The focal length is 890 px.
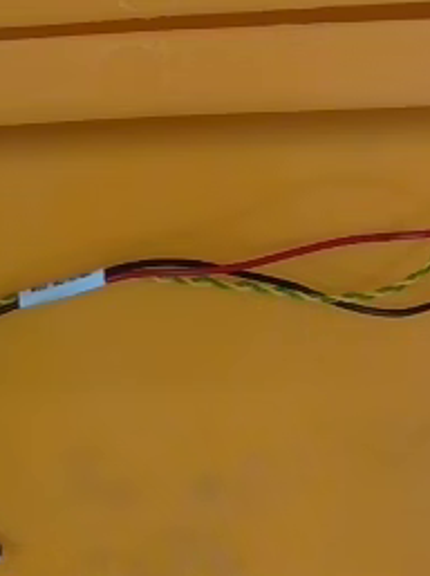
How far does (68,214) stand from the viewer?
0.23 m

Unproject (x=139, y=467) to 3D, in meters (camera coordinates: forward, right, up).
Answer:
(0.253, -0.022, -0.051)

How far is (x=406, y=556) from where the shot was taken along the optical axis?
0.878 feet

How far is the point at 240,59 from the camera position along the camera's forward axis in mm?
156

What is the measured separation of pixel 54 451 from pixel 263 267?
79 mm

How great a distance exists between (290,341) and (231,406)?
0.03 meters

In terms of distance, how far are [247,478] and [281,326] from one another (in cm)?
4.8

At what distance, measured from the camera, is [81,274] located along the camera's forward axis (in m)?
0.23

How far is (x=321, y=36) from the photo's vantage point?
156 millimetres

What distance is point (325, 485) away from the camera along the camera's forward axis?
0.847ft

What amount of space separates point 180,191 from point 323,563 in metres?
0.12

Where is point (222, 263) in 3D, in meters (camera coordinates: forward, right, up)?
(0.235, 0.002, 0.007)

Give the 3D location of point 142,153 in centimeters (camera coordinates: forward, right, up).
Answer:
(22.4, -1.9, 3.4)

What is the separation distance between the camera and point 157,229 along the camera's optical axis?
9.08 inches

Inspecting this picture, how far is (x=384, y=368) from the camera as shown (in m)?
0.25

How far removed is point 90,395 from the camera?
24.5 centimetres

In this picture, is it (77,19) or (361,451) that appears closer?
(77,19)

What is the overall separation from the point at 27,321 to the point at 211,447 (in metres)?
0.06
